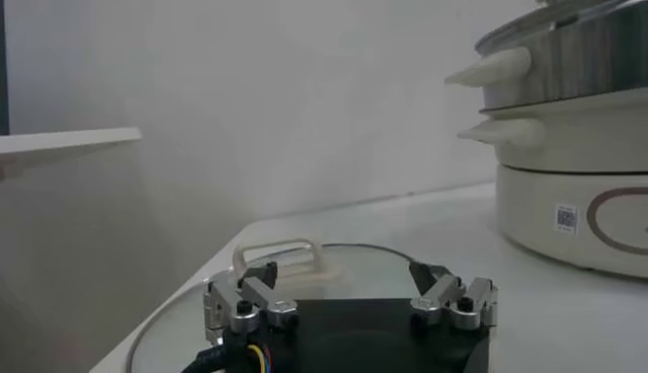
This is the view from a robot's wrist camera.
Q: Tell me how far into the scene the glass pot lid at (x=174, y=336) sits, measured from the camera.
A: Relative to the camera, the glass pot lid at (x=174, y=336) sits at a depth of 12.3 inches.
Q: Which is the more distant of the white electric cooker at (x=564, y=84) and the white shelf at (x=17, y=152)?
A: When the white electric cooker at (x=564, y=84) and the white shelf at (x=17, y=152) are compared by camera distance, the farther is the white shelf.
